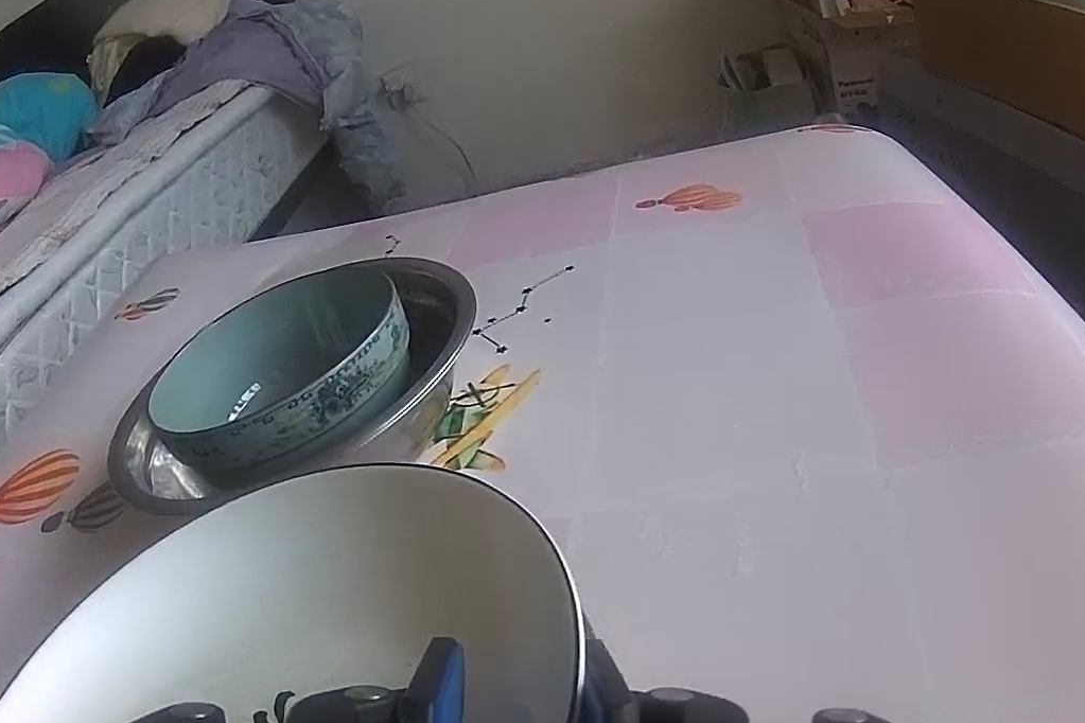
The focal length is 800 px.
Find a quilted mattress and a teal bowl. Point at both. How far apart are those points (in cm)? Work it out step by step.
Quilted mattress: at (233, 176), depth: about 124.2 cm
Teal bowl: at (269, 349), depth: about 35.5 cm
Difference in the image plane: about 57.8 cm
Depth difference = 124.2 - 35.5 = 88.7 cm
Straight-line distance = sqrt(difference in the image plane^2 + depth difference^2) = sqrt(57.8^2 + 88.7^2) = 105.9 cm
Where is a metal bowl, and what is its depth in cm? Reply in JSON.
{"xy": [145, 473], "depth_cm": 29.8}
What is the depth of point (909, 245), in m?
0.335
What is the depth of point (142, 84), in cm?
141.0
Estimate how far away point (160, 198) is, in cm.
104.1
